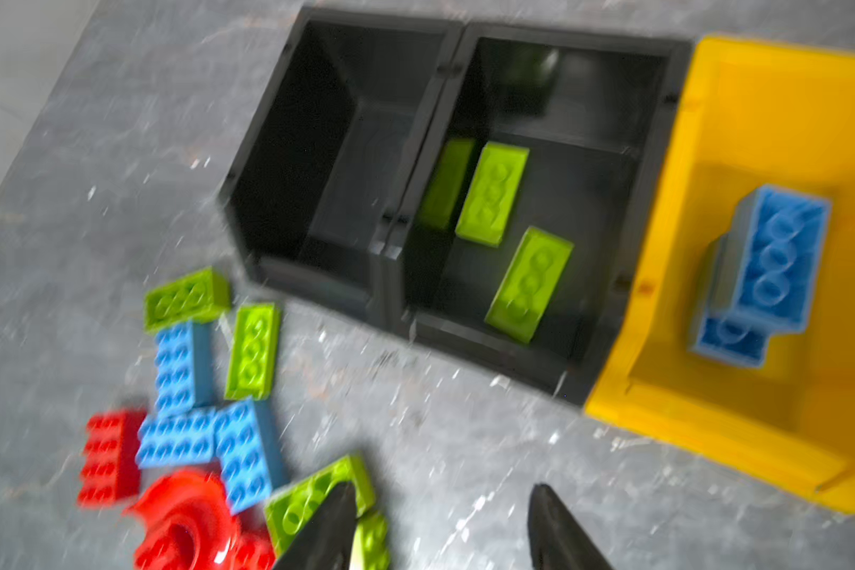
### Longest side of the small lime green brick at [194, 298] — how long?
close to 73 millimetres

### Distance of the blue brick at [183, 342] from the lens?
Roughly 279 millimetres.

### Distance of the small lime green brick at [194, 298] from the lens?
I'd say 287 millimetres.

